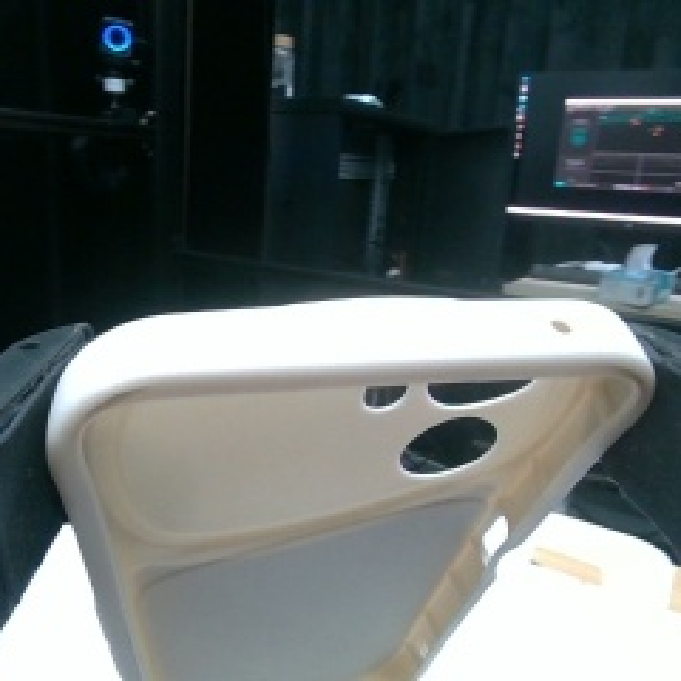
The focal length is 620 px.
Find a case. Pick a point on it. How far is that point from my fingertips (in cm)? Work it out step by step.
Where the fingertips would meet: at (347, 387), depth ≈ 11.2 cm
Case: at (316, 452), depth ≈ 8.7 cm
Forward = object depth - fingertip depth = 8.7 - 11.2 = -2.5 cm
Right of the fingertips ≈ -0.6 cm
Down from the fingertips ≈ 0.7 cm
Distance = √(forward² + right² + down²) = √((-2.5)² + (-0.6)² + 0.7²) = 2.7 cm
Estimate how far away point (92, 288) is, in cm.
159.8
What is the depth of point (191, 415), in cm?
8.0
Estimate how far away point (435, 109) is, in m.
2.165
